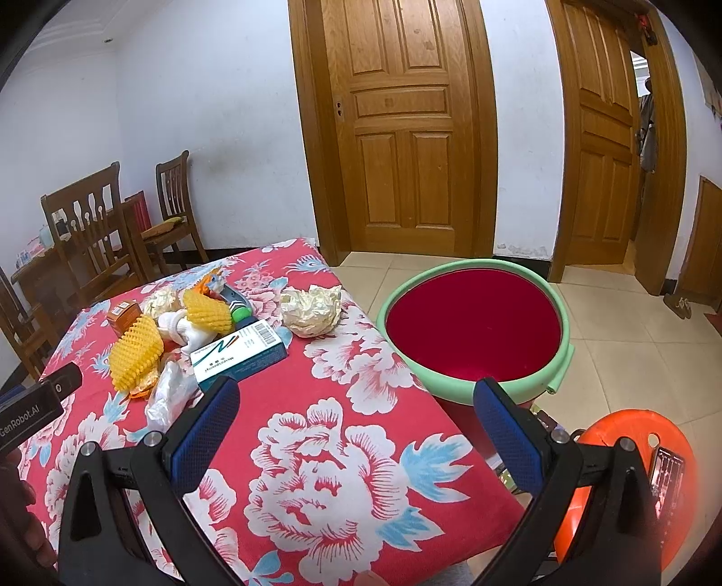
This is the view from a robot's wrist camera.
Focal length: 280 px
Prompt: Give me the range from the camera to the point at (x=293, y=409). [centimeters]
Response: Looks like 20.2 centimetres.

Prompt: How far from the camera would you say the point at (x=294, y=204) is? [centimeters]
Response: That's 154.5 centimetres.

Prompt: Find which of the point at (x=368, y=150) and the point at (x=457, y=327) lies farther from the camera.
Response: It's the point at (x=368, y=150).

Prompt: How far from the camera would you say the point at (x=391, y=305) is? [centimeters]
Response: 37.1 centimetres.

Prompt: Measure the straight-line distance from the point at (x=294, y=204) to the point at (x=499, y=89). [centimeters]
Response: About 128.6 centimetres, straight-line.

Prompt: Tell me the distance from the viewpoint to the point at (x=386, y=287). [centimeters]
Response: 141.5 centimetres or so.

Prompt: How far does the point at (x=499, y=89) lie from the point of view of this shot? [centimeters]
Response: 86.9 centimetres or so.

